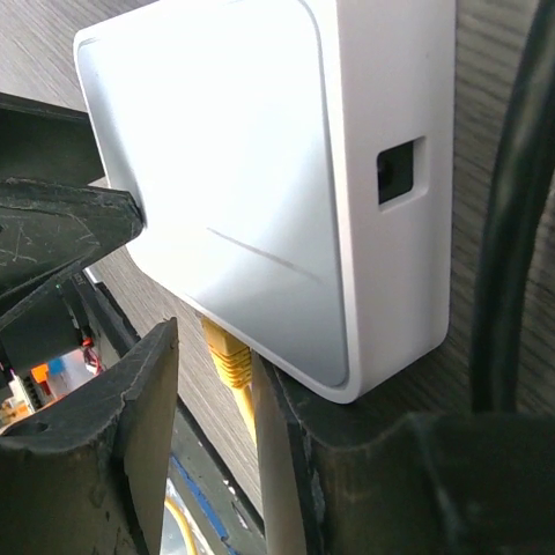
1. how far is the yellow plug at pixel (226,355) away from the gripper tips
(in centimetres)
1.9 cm
